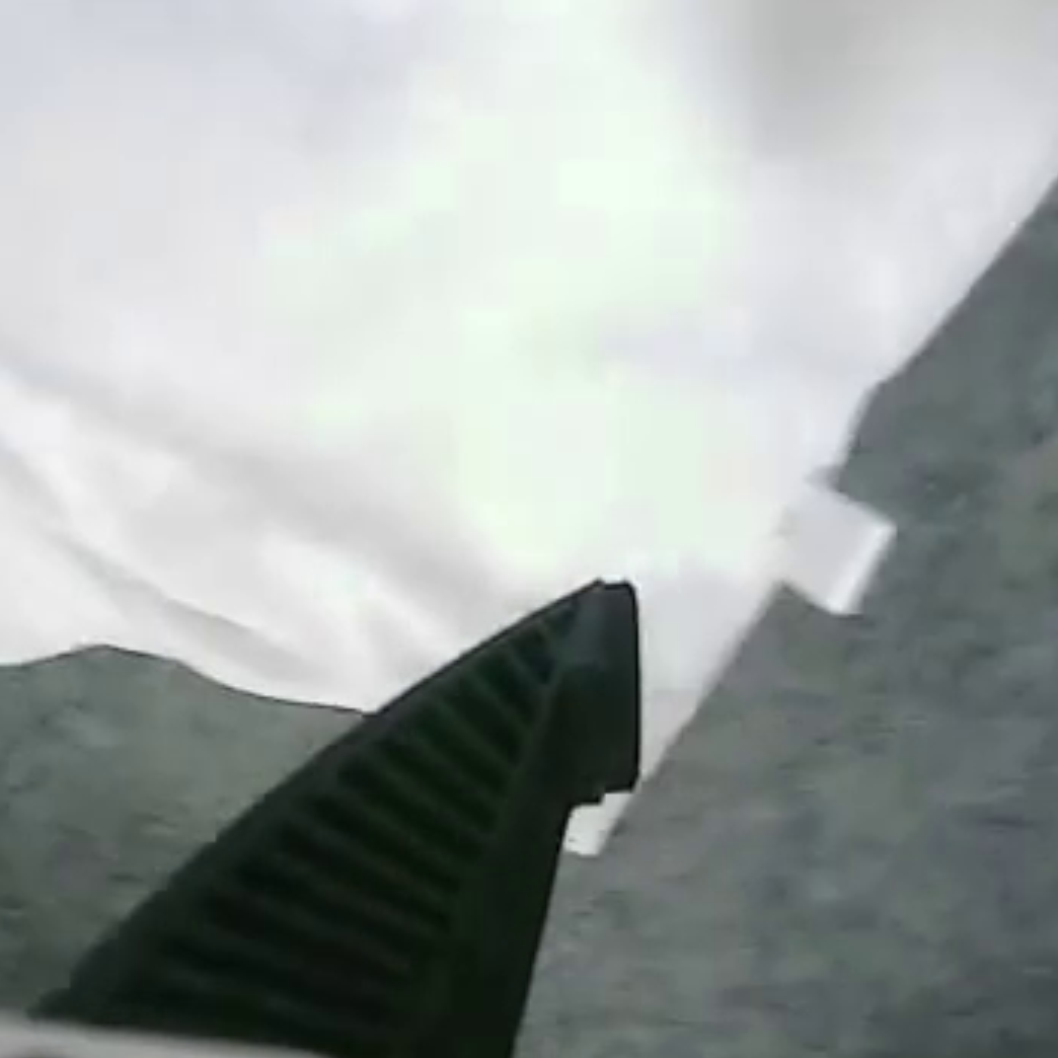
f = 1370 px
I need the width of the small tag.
1.5 cm.

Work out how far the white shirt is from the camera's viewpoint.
18.6 cm.

